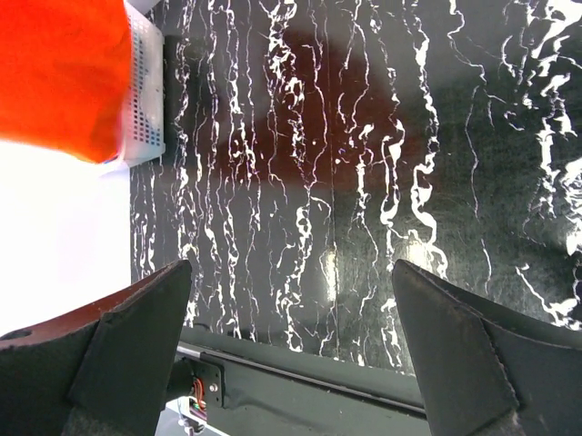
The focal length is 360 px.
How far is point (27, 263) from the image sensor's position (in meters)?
0.725

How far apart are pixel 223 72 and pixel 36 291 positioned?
1.933 feet

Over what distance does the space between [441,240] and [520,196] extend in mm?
84

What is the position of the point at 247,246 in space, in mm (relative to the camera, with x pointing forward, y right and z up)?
(572, -75, -40)

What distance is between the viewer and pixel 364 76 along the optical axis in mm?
440

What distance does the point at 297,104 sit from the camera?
0.511m

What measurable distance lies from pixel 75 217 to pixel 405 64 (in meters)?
0.752

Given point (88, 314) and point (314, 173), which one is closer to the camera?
point (88, 314)

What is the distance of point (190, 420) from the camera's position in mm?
666

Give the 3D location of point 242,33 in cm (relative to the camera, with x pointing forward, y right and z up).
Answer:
(59.5, -8.8, 31.8)

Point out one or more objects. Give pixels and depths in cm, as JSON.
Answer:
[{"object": "white lattice basket", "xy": [146, 91], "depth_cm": 70.9}]

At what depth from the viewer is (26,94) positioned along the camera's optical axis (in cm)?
44.6

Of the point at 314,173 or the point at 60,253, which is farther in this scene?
the point at 60,253

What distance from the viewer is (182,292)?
0.139m

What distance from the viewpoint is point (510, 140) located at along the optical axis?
0.334 m

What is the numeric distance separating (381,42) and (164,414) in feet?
2.547

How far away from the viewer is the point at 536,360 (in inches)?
2.47

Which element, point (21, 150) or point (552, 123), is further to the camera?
point (21, 150)
